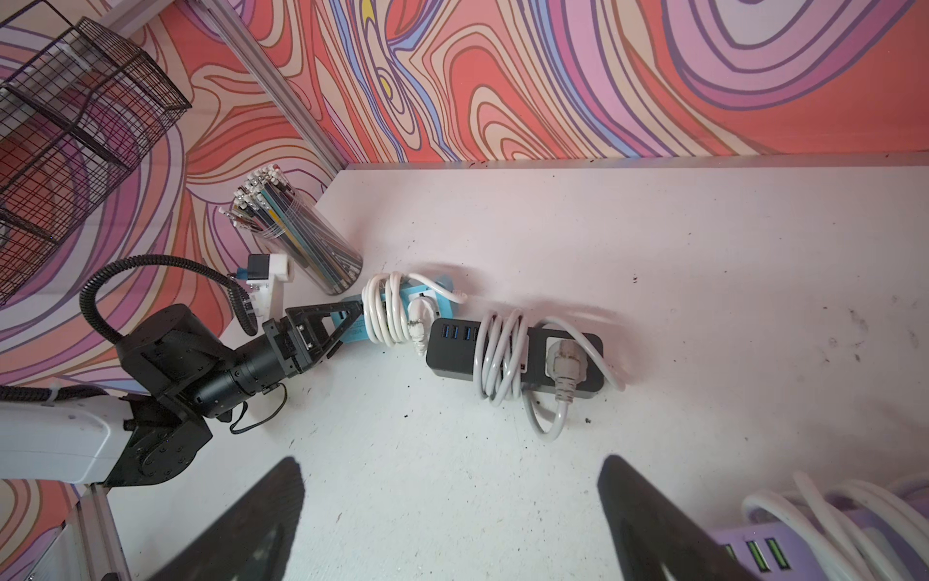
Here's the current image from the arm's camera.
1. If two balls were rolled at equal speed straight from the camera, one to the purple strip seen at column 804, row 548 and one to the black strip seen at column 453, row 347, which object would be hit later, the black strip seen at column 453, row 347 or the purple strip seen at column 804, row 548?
The black strip.
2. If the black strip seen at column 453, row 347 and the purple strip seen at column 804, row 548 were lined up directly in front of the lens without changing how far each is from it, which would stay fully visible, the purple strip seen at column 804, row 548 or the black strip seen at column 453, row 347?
The purple strip.
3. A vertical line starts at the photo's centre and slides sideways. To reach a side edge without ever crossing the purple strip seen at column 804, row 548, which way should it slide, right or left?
Left.
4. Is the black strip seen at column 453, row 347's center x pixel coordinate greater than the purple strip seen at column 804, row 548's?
No.
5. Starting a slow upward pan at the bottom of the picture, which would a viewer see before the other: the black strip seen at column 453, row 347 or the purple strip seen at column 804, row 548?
The purple strip.
